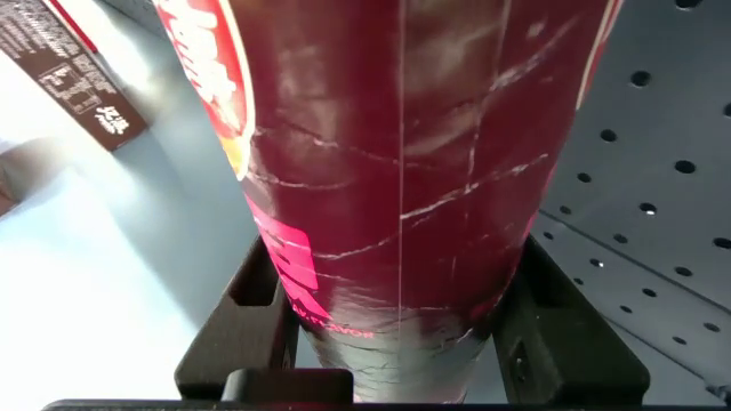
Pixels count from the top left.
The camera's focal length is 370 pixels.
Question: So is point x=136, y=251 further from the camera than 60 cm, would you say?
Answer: no

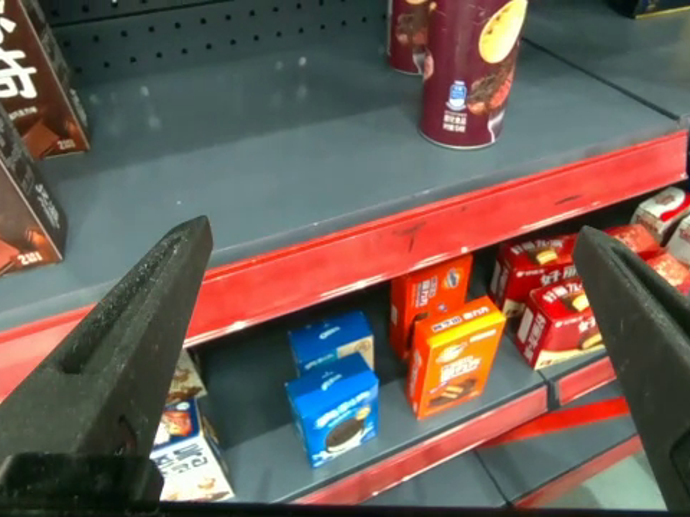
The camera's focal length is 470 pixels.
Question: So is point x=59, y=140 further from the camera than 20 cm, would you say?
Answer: yes

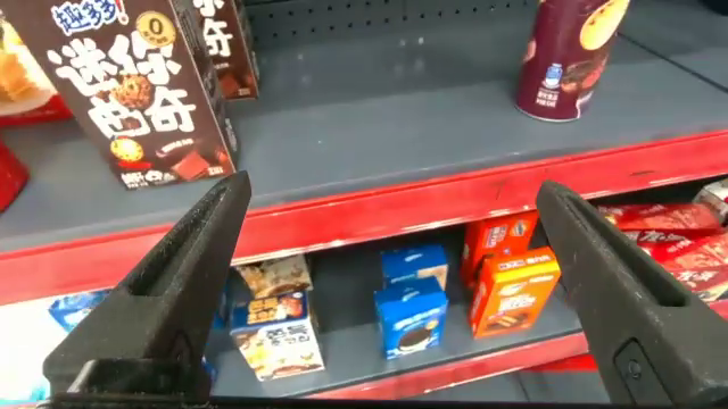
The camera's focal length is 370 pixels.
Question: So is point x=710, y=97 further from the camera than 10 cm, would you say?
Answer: yes

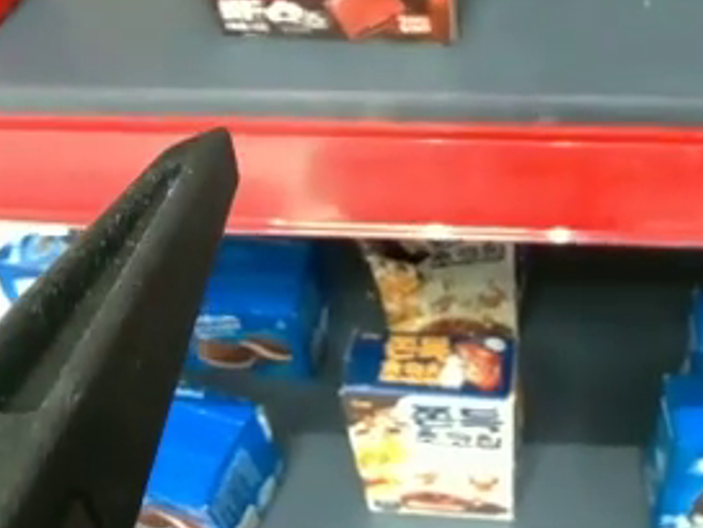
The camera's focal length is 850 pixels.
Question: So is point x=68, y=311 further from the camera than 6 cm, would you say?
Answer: yes

